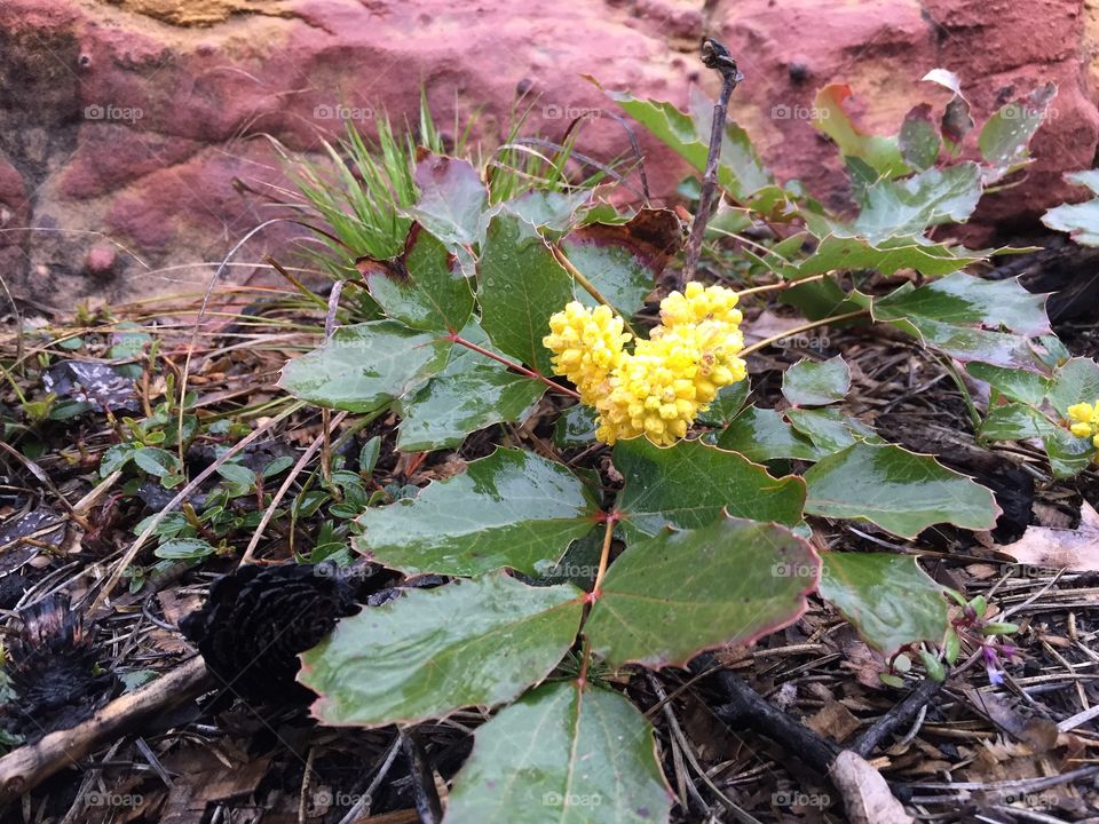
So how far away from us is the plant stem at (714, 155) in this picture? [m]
0.296
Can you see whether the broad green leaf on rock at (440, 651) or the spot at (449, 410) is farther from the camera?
spot at (449, 410)
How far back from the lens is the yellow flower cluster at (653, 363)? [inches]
9.3
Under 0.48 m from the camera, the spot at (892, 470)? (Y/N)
Y
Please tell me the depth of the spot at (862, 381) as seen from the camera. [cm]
39.4
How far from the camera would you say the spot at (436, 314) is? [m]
0.277
